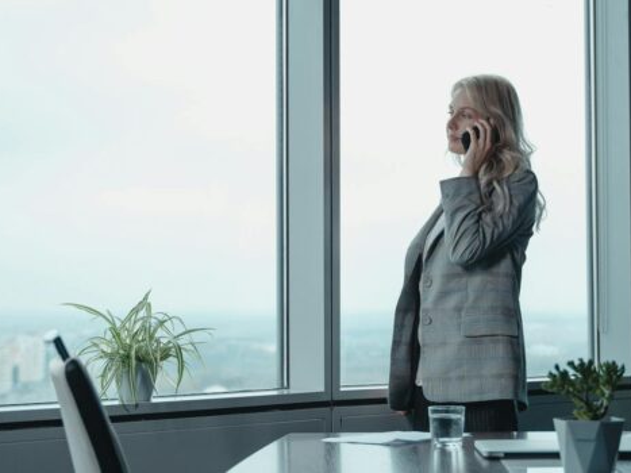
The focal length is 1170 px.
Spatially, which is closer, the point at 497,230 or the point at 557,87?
the point at 497,230

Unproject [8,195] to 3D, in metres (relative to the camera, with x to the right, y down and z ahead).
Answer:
(-0.94, -0.13, 3.70)

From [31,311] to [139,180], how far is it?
58 cm

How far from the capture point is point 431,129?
14.6ft

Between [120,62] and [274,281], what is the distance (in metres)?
0.92

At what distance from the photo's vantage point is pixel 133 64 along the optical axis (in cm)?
398

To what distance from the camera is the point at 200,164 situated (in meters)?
4.09

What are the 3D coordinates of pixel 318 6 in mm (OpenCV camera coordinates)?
(10, -811, 4144)

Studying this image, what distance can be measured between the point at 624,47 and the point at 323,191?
1.52 m

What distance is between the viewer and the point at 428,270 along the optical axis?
325cm

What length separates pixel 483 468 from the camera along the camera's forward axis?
1994 millimetres

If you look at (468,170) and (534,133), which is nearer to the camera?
(468,170)

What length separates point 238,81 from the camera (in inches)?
165

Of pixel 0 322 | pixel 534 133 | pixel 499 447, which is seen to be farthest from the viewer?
pixel 534 133

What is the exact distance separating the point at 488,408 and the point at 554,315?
1.66 meters

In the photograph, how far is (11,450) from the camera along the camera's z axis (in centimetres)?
344

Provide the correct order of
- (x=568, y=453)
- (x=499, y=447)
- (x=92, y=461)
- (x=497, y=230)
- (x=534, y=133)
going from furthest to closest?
(x=534, y=133)
(x=497, y=230)
(x=499, y=447)
(x=568, y=453)
(x=92, y=461)

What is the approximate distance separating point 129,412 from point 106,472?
2.28 meters

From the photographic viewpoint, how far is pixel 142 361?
3719 millimetres

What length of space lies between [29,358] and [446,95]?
1.84m

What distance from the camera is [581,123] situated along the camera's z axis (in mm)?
4794

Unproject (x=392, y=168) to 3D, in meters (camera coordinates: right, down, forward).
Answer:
(0.29, -0.25, 4.36)

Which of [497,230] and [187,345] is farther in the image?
[187,345]
